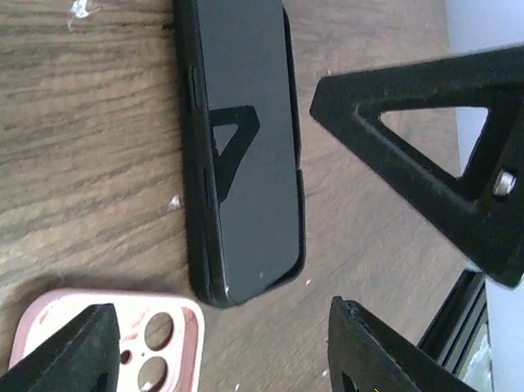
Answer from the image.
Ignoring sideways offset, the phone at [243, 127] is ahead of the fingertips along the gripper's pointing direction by eleven centimetres.
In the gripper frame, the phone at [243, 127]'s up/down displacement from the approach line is one centimetre up.
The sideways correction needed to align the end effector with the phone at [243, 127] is one centimetre right.
